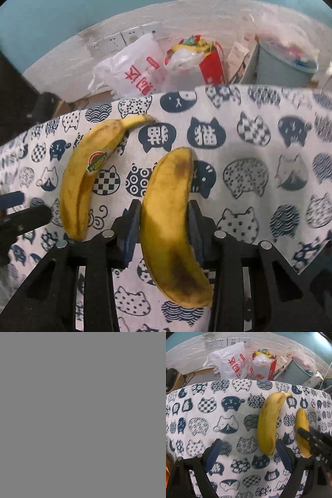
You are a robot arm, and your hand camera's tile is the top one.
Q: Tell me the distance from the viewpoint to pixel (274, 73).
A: 36.3 centimeters
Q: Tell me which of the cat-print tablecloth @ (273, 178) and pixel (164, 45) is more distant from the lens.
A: Pixel (164, 45)
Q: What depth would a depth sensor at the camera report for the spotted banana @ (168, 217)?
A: 10.7 centimeters
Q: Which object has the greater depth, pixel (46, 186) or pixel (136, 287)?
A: Pixel (46, 186)
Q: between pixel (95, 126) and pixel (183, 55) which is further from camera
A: Pixel (183, 55)
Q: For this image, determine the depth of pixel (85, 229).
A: 14.6 centimeters
